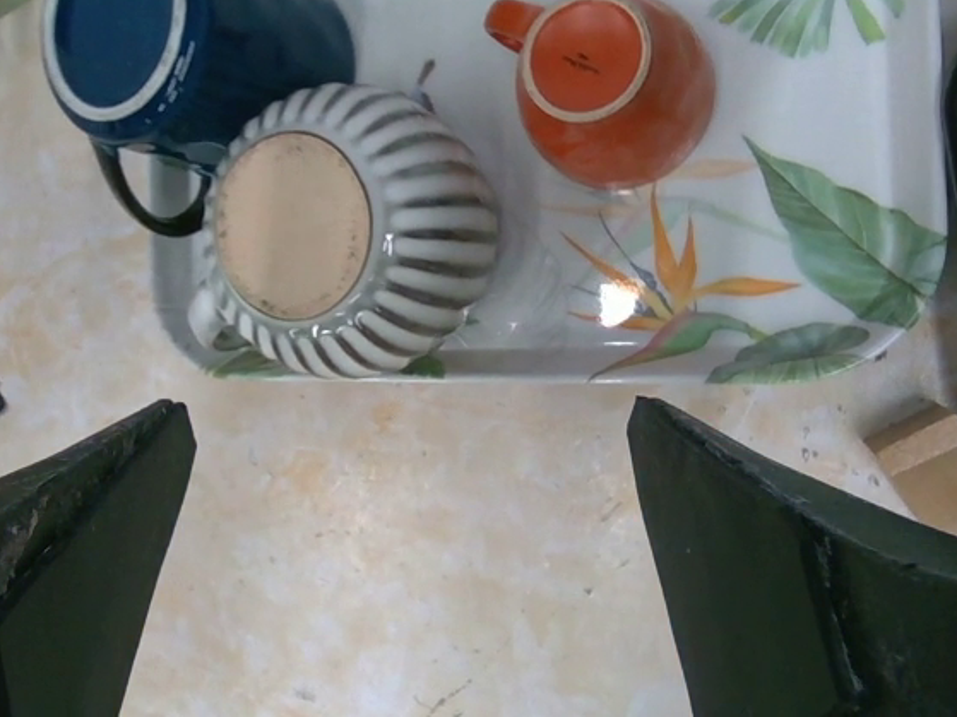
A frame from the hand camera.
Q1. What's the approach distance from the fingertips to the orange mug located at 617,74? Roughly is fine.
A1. 11 centimeters

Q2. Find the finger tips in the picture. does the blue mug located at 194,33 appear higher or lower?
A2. higher

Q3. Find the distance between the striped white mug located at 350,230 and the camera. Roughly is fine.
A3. 22 centimeters

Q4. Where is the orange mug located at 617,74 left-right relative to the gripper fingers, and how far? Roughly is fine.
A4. right by 6 centimeters

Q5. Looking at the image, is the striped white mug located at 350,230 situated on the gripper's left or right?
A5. left

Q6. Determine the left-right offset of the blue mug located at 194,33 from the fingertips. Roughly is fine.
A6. left by 7 centimeters

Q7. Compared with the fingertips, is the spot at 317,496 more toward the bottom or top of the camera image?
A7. bottom

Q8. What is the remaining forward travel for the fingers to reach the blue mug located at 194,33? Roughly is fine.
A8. 14 centimeters

